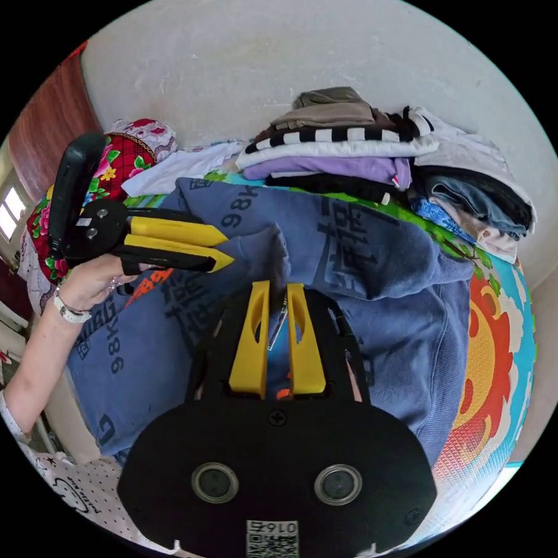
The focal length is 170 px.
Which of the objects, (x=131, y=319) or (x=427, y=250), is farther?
(x=131, y=319)

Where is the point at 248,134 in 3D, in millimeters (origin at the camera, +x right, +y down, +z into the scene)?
(-109, -530, 504)

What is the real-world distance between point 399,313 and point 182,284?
263mm

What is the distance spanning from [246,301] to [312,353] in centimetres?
4.7

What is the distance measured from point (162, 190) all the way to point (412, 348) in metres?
0.61

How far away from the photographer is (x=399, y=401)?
0.11 metres

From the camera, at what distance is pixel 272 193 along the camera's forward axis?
230 mm

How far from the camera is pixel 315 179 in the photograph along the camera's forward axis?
0.29m

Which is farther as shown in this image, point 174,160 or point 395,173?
point 174,160

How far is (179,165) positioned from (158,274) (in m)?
0.47

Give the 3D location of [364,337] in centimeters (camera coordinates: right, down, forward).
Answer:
(8.5, 5.8, 15.4)

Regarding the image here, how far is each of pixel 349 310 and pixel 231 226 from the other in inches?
7.25

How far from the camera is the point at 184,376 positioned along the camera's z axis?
151 millimetres

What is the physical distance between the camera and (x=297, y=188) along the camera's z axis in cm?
32.1

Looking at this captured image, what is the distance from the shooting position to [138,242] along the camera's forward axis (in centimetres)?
12.9

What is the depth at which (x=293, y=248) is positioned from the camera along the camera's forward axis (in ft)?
0.66

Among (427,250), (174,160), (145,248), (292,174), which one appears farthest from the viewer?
(174,160)

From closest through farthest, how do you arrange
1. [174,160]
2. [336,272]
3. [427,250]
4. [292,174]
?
[427,250] → [336,272] → [292,174] → [174,160]

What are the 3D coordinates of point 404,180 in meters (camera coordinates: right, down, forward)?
(0.205, -0.162, 0.213)

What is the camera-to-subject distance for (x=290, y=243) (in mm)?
202

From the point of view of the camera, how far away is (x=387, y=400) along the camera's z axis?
109 mm

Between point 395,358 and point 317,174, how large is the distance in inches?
12.17
